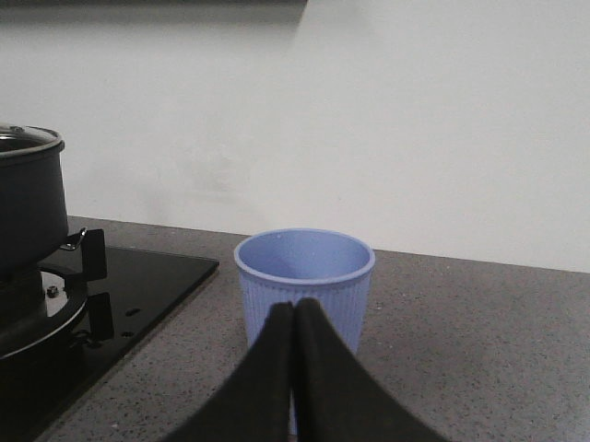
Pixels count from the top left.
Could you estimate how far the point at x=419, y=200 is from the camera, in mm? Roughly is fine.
roughly 532 millimeters
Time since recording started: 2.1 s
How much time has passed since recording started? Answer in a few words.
2.1 seconds
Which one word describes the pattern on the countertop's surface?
Speckled
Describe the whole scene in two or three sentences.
A blue, open-topped cup-like container stands on a speckled grey counter in front of a plain white wall. To the left, a dark pot sits on a black stove. A dark, pointed shape, probably part of the gripper, rises from the bottom edge of the view.
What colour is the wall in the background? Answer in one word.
White
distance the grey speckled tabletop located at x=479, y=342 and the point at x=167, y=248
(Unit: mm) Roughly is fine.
roughly 358 millimeters
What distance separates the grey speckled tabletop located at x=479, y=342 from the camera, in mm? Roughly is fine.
roughly 370 millimeters
